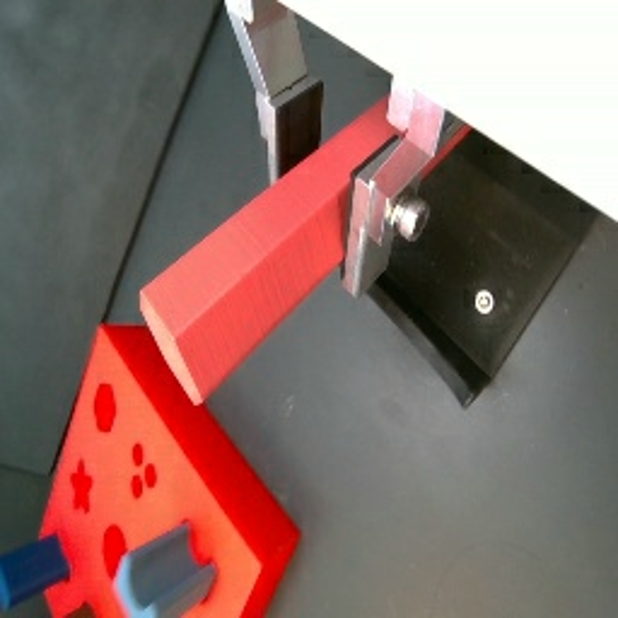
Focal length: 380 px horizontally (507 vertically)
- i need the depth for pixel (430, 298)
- 236 millimeters, roughly.
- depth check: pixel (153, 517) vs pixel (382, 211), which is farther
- Farther: pixel (153, 517)
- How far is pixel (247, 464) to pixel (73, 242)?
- Straight line: 258 millimeters.
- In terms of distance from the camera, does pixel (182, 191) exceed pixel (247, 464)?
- Yes
